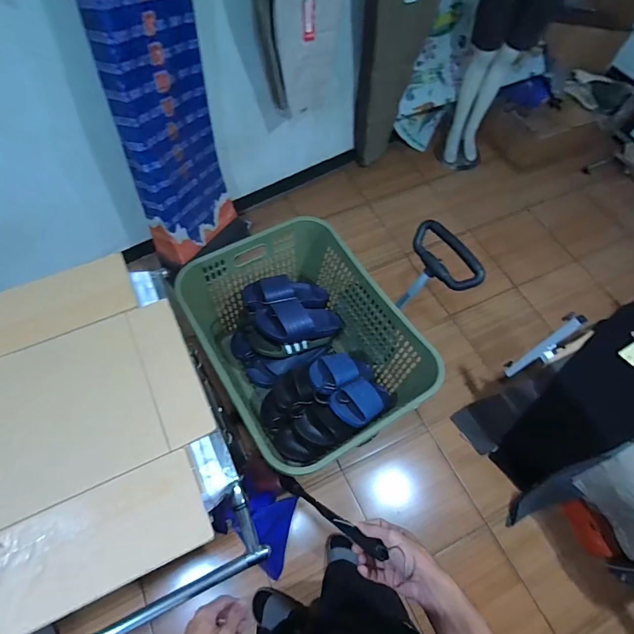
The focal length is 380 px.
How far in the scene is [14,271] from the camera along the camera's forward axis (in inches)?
68.98

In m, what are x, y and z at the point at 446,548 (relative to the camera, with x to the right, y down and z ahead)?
(0.479, 0.862, 1.365)

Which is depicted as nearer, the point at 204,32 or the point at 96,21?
the point at 96,21

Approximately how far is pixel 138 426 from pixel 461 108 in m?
2.321

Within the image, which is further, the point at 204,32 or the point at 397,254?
the point at 397,254

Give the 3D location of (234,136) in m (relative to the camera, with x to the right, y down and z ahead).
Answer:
(-0.380, -0.823, 1.795)

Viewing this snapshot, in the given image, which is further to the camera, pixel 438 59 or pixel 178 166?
pixel 438 59

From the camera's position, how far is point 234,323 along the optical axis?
1.101 m

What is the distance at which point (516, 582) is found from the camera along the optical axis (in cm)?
128.3

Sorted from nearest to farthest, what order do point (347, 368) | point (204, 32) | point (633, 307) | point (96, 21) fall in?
1. point (347, 368)
2. point (96, 21)
3. point (633, 307)
4. point (204, 32)

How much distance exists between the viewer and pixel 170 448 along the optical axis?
52.4 cm

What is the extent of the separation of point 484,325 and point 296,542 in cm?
123.8

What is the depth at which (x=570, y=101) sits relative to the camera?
2245 mm

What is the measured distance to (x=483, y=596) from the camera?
50.67 inches

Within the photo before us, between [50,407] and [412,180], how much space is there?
2203 millimetres

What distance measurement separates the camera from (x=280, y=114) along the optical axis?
6.141ft

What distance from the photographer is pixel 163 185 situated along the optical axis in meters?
1.456

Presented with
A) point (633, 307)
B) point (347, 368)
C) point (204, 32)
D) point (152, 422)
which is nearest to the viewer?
point (152, 422)

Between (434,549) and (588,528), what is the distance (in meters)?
0.533

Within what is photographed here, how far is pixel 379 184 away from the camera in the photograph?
2.222m

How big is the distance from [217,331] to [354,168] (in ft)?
5.131

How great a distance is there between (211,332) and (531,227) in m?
1.794

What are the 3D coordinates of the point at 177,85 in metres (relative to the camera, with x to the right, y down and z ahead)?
(-0.503, -0.823, 1.403)
